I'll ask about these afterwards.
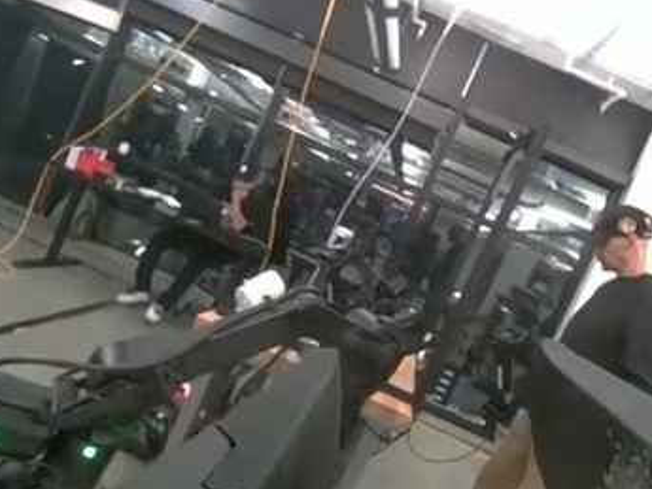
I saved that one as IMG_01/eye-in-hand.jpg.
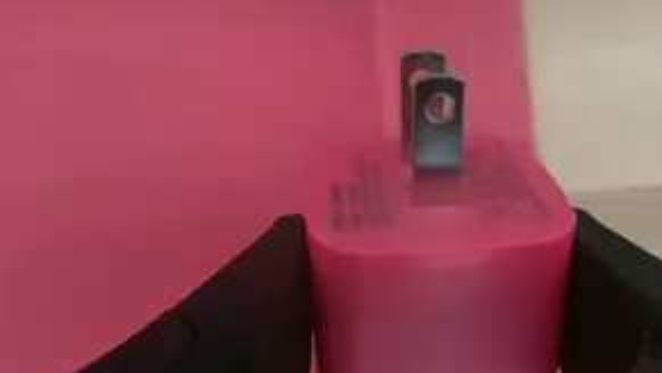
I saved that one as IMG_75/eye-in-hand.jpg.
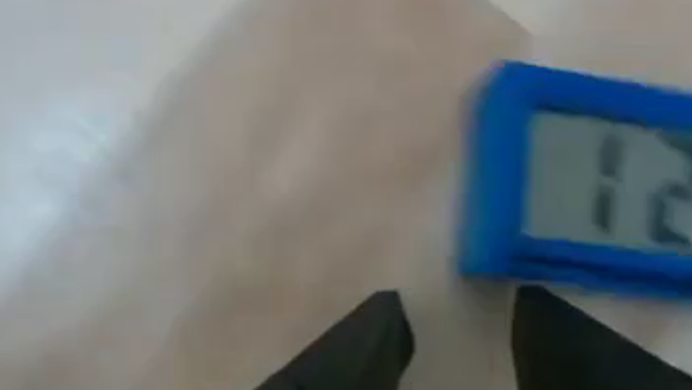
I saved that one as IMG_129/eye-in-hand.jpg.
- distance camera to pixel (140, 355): 0.3 ft.
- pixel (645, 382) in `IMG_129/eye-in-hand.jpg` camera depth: 0.2 ft.
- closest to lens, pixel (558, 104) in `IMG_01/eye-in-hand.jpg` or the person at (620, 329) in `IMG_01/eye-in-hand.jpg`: The person at (620, 329) in `IMG_01/eye-in-hand.jpg`.
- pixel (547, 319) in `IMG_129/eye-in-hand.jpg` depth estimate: 0.3 ft.
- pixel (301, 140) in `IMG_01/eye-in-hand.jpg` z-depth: 15.7 ft.
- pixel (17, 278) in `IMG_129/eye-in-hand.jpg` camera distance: 0.3 ft.
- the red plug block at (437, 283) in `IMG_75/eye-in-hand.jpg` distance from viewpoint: 0.3 ft.
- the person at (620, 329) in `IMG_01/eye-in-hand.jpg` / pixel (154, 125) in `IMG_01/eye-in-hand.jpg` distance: 12.9 ft.
